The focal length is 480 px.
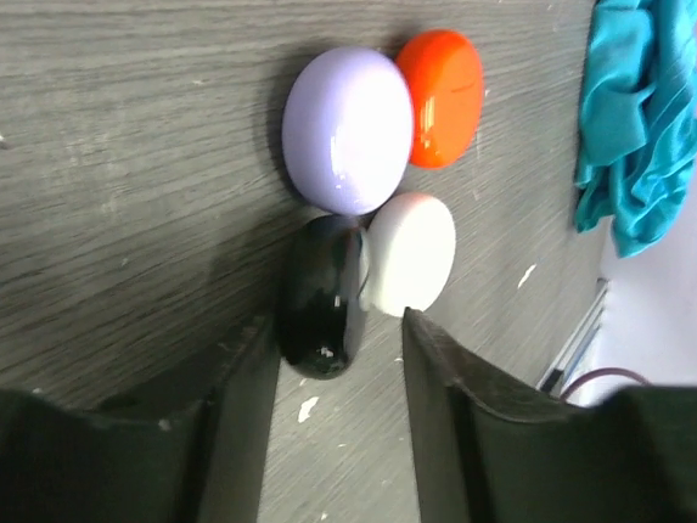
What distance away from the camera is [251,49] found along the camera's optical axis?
123mm

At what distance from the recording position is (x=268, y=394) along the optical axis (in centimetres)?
12.7

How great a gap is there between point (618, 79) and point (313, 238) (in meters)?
0.324

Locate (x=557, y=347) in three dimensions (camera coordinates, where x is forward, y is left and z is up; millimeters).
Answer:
(505, -222, -91)

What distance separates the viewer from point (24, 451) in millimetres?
36

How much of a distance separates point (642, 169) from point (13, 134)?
0.411m

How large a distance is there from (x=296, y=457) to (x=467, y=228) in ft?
0.473

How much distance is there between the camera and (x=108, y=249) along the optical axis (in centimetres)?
10.6

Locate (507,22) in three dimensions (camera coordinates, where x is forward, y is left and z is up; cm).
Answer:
(23.5, -7.9, 11.9)

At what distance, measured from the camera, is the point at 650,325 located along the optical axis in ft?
2.109

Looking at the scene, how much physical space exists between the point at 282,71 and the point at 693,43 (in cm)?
39.5

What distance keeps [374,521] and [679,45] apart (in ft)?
1.261

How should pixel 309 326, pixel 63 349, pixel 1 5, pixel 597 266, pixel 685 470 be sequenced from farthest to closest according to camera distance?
pixel 597 266, pixel 309 326, pixel 63 349, pixel 1 5, pixel 685 470

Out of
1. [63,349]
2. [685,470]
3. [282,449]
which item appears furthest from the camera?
[282,449]

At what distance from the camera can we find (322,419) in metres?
0.189

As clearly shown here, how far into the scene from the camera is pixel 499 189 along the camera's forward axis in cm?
27.6

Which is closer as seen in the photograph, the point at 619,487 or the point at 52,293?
the point at 619,487

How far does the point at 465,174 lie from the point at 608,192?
0.747ft

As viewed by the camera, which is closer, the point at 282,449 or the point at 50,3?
the point at 50,3

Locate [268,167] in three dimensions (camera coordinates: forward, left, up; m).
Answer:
(0.137, 0.023, 0.027)

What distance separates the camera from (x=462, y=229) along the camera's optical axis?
25.0cm

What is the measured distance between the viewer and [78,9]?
90mm
